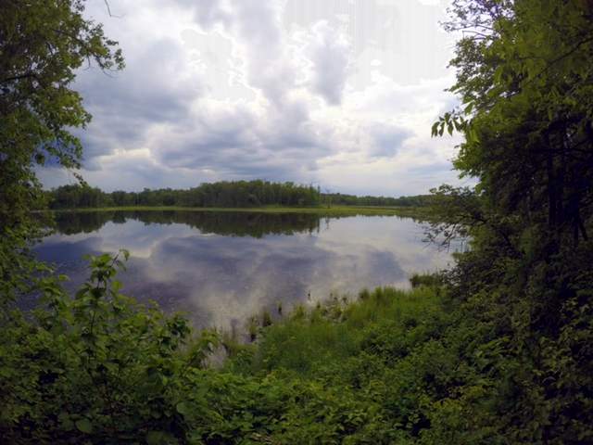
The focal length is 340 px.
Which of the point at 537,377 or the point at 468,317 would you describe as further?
the point at 468,317

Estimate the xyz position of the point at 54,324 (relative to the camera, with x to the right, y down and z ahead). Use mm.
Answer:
(-2275, 953, 3170)

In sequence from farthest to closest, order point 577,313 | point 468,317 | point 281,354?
point 281,354 > point 468,317 > point 577,313

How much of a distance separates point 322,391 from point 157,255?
2682 cm

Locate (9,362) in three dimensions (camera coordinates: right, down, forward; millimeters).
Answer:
(-2872, 1397, 3381)

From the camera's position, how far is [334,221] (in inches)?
3113

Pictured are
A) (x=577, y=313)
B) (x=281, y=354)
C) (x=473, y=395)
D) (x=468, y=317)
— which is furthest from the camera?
(x=281, y=354)

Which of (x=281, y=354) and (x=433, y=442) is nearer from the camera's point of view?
(x=433, y=442)

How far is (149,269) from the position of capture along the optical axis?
23500mm

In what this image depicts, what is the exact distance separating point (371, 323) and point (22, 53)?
462 inches

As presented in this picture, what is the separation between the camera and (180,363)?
3.37m

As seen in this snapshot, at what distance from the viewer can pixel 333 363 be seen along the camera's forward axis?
8.41 meters

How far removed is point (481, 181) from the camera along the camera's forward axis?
6.54 m

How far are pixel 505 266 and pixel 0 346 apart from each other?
8.69m

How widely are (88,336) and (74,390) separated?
3.19ft

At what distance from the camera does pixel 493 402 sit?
12.6 feet

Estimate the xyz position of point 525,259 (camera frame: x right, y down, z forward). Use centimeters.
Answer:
(394, 63, 579)

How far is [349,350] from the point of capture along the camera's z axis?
9.80m

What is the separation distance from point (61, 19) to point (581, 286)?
8949 mm

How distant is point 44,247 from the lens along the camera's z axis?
29.4 m

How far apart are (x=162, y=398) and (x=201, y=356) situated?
53cm

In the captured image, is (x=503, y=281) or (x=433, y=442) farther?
(x=503, y=281)

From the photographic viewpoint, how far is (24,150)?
5137mm
